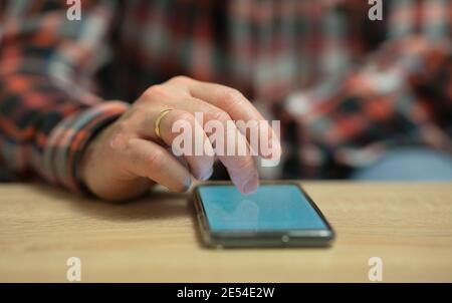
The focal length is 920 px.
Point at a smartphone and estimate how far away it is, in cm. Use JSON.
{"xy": [260, 217], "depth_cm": 55.8}
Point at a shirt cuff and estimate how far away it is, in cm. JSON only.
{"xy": [76, 142], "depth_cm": 67.8}
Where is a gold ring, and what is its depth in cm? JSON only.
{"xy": [160, 120], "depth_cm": 60.1}
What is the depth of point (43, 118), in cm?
77.5
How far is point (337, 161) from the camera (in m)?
0.921
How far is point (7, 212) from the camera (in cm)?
61.9
